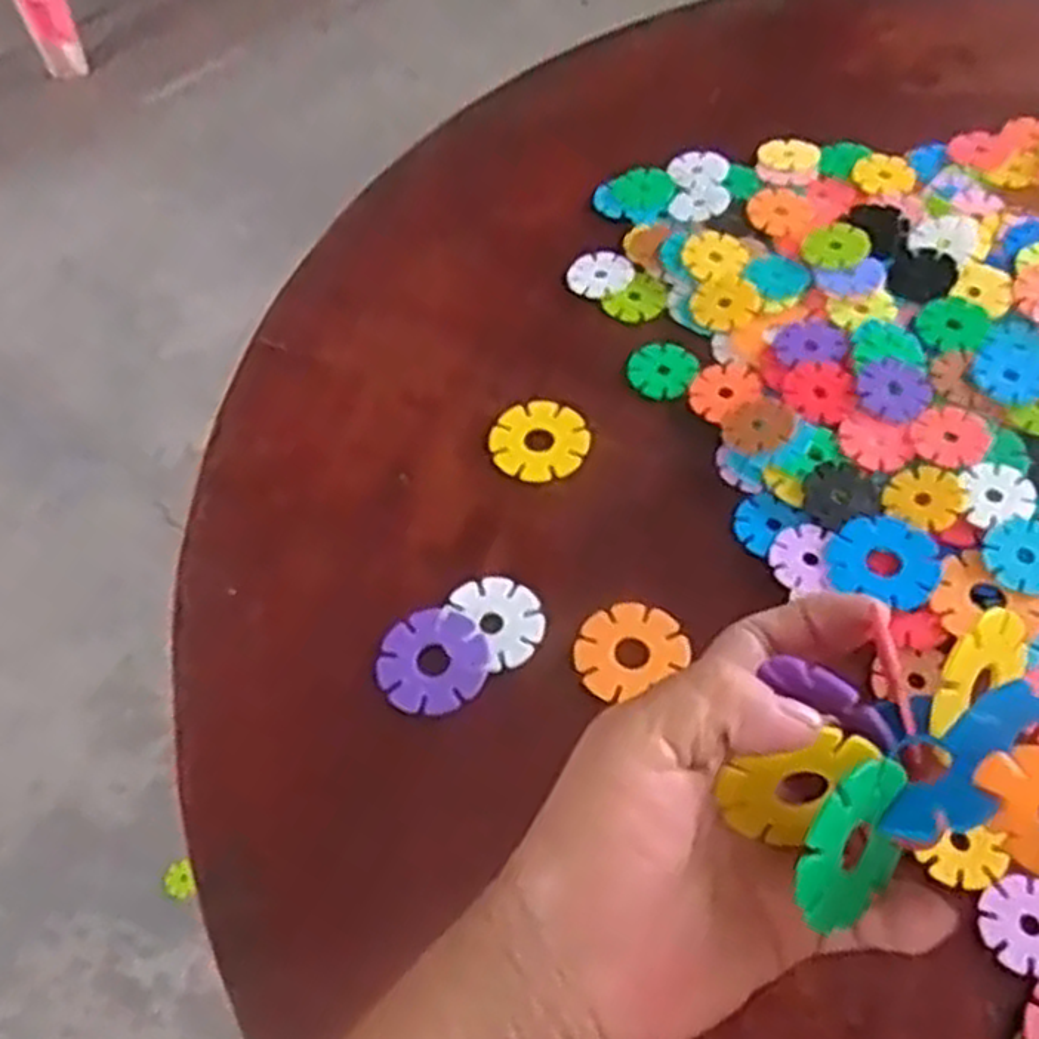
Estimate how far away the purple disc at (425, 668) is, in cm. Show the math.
Opposite edges: (376, 661), (490, 661)
True size ≈ 4.5 cm
Size in the image = 490 - 376 = 114 px
Focal length ≈ 1060 px
Distance from the camera = focal length · true size / size in the image = 1060 · 4.5 / 114 = 41.8 cm
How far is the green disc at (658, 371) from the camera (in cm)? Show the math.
Opposite edges: (625, 370), (699, 370)
True size ≈ 3.5 cm
Size in the image = 699 - 625 = 74 px
Distance from the camera = focal length · true size / size in the image = 1060 · 3.5 / 74 = 50.1 cm
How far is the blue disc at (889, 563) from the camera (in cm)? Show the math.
Opposite edges: (824, 563), (941, 563)
True size ≈ 4.7 cm
Size in the image = 941 - 824 = 117 px
Distance from the camera = focal length · true size / size in the image = 1060 · 4.7 / 117 = 42.6 cm
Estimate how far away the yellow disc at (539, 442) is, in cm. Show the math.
Opposite edges: (487, 442), (591, 442)
True size ≈ 4.7 cm
Size in the image = 591 - 487 = 104 px
Distance from the camera = focal length · true size / size in the image = 1060 · 4.7 / 104 = 47.9 cm
